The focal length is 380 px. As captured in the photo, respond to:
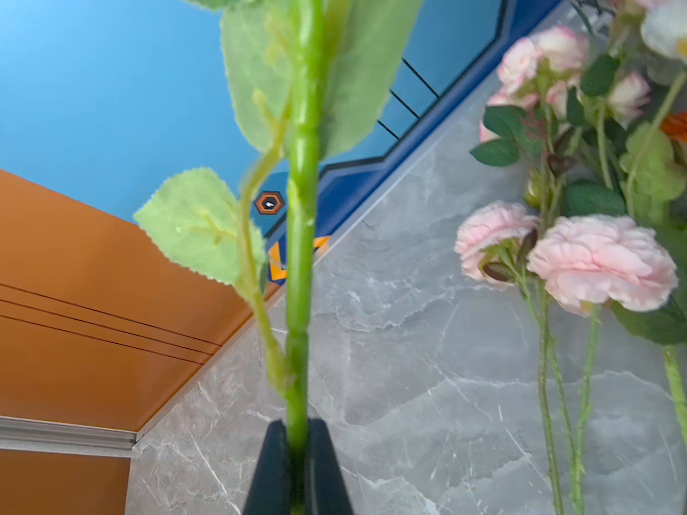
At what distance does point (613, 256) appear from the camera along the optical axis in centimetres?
25.9

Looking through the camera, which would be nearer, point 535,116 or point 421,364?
point 535,116

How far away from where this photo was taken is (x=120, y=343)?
2.255 ft

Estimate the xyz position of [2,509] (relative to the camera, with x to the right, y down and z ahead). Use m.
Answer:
(-0.672, 0.464, 0.703)

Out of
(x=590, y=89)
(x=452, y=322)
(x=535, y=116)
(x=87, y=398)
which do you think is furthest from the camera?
(x=87, y=398)

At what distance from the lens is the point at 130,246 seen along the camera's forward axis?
1.778 ft

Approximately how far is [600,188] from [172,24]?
42.3cm

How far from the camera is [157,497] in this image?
0.724 m

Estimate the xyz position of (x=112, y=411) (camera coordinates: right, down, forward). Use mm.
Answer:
(-538, 332, 841)

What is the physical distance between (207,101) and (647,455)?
19.52 inches

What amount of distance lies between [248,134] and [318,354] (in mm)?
482

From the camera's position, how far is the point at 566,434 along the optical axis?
327mm

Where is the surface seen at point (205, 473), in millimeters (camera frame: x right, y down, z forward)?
(-237, 339, 640)

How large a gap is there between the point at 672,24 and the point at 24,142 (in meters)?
0.601

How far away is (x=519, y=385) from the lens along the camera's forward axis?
358mm

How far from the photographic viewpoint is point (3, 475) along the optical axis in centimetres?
72.7

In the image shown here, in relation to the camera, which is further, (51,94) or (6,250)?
(6,250)

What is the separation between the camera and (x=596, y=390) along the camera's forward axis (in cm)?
32.2

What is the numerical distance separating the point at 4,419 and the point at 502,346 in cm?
97.9

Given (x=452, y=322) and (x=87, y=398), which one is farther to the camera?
(x=87, y=398)

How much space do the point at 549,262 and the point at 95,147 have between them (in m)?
0.491

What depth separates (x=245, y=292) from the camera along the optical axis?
0.099 metres

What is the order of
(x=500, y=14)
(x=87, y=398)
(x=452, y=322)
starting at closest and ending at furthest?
(x=452, y=322) < (x=500, y=14) < (x=87, y=398)
